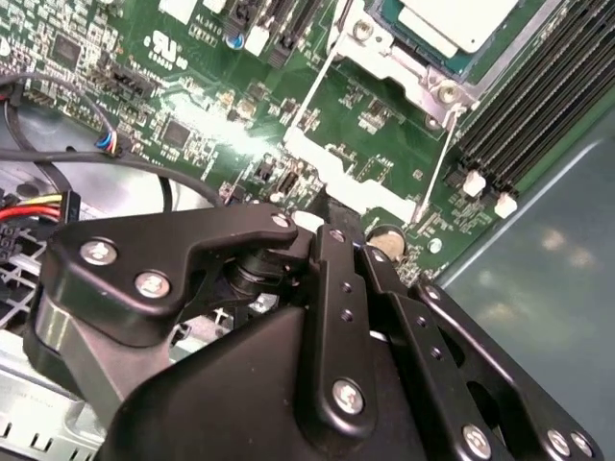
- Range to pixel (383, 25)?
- about 156 mm
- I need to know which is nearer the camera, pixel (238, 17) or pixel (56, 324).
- pixel (56, 324)
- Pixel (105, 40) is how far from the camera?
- about 167 mm
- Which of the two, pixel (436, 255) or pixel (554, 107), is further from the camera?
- pixel (436, 255)
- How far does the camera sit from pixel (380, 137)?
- about 183 mm
